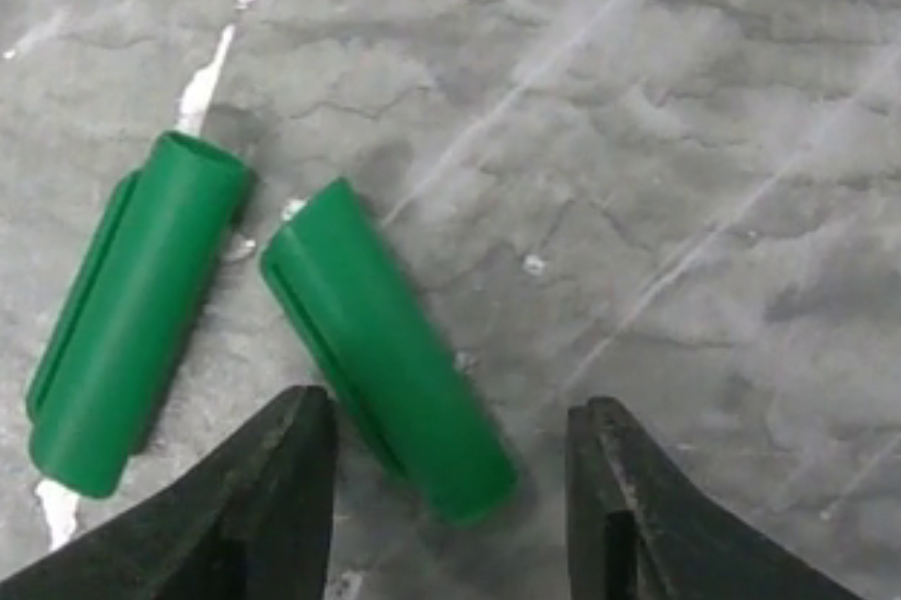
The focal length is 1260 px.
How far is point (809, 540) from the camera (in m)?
0.158
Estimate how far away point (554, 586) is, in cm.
15.8
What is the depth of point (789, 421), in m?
0.154
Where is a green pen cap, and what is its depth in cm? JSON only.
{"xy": [146, 273], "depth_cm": 14.2}
